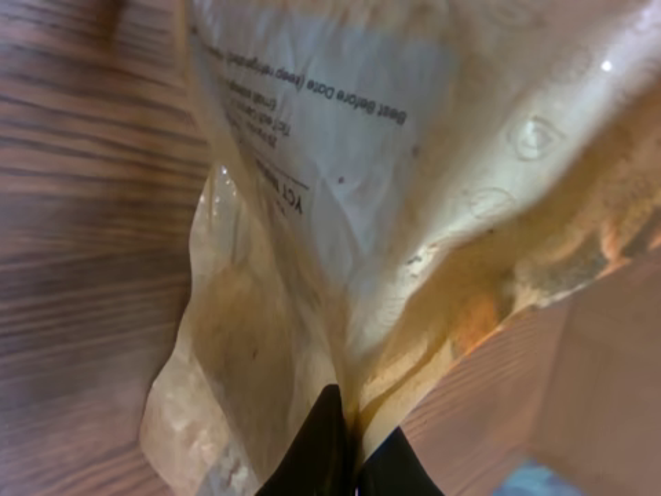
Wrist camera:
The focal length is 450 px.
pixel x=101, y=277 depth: 0.18 m
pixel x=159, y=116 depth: 0.18 m
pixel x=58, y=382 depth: 0.18 m
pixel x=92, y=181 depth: 0.17 m
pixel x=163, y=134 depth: 0.18 m
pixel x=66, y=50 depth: 0.15 m
